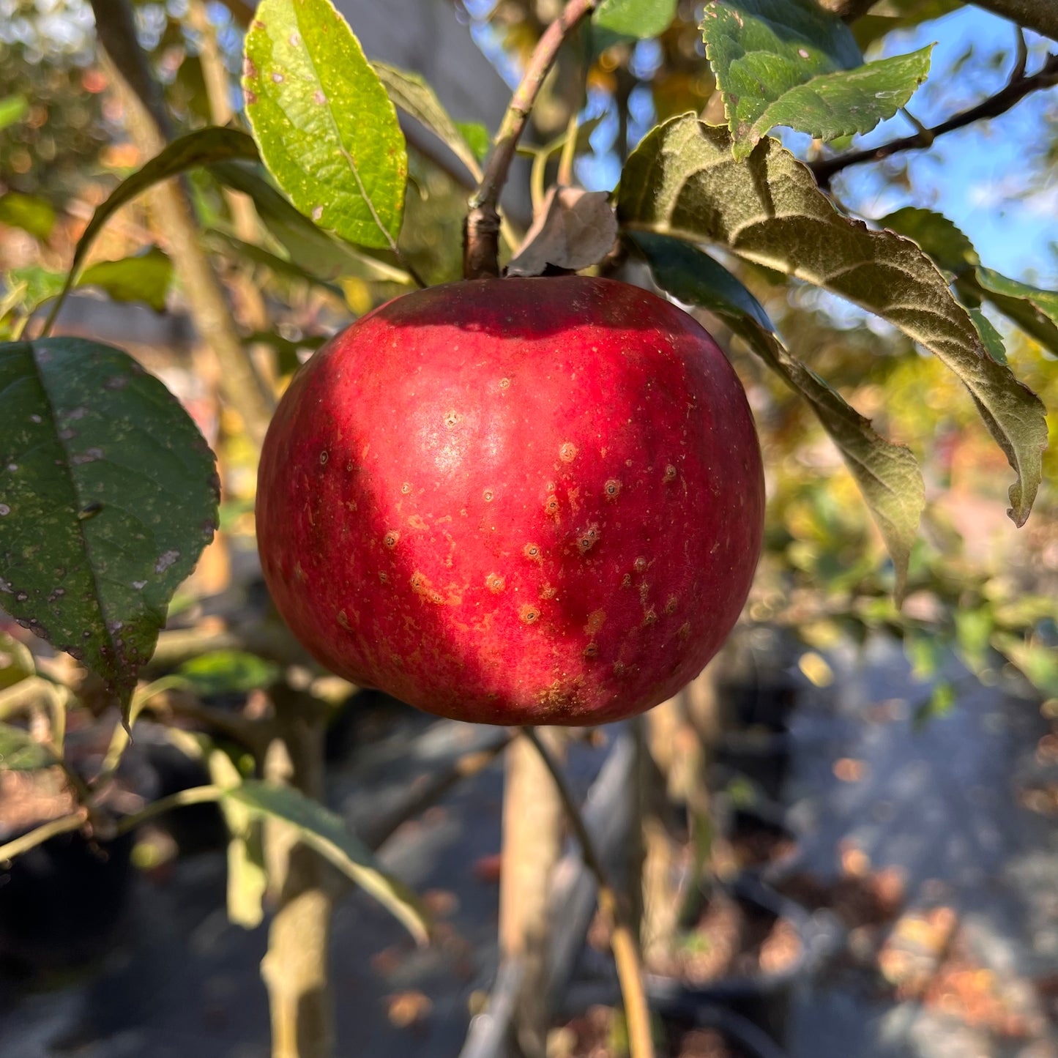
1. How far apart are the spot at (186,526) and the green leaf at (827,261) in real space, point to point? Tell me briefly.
Looks like 4.0in.
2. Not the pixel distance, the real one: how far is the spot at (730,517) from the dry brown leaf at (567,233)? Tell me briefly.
Around 2.1in, point to point.
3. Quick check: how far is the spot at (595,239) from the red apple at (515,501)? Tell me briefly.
Straight line: 1.9in.
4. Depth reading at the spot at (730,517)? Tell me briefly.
Around 7.3in.
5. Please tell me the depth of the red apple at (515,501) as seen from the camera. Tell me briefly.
Around 6.8in.
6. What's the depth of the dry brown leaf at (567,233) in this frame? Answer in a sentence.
The depth is 7.8in.
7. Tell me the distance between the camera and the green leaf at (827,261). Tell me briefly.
7.1in, roughly.
